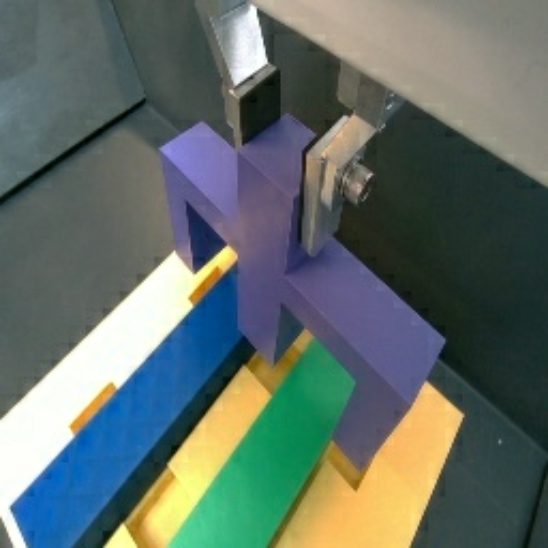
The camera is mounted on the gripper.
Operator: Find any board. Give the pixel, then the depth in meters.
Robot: (427, 482), 0.21 meters
